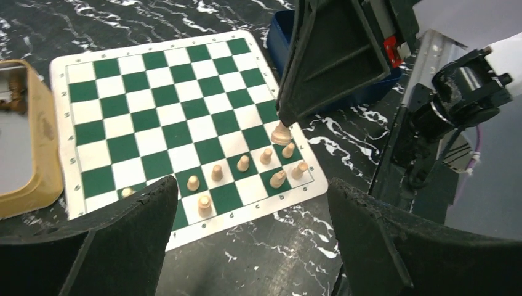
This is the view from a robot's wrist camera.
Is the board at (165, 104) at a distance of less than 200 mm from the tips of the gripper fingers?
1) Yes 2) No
2

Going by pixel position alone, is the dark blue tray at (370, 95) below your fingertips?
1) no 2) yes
1

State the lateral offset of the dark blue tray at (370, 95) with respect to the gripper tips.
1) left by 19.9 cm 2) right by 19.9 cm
2

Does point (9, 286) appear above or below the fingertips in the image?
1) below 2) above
1

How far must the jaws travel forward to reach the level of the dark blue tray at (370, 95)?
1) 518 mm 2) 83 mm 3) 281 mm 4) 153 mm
3

